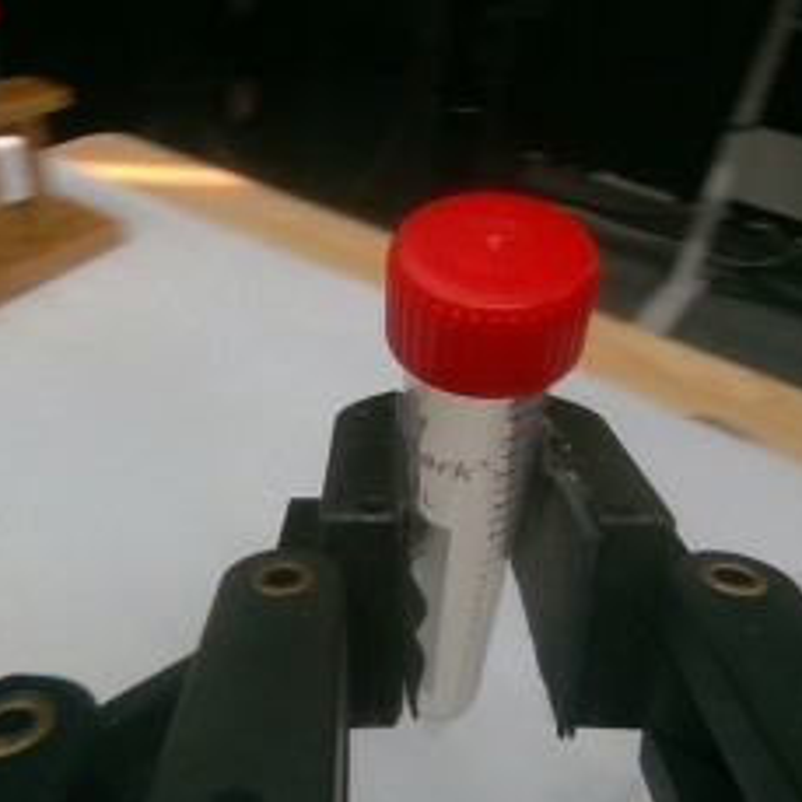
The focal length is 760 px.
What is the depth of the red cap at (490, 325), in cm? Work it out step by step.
True span: about 1.9 cm
Edge pixels: (487, 397), (496, 194)
Span in pixels = sqrt((496 - 487)^2 + (397 - 194)^2) = 203 px
Distance = focal length * true span / span in pixels = 760 * 1.9 / 203 = 7.1 cm
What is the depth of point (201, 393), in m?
0.370
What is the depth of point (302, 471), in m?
0.336
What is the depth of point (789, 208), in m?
1.550
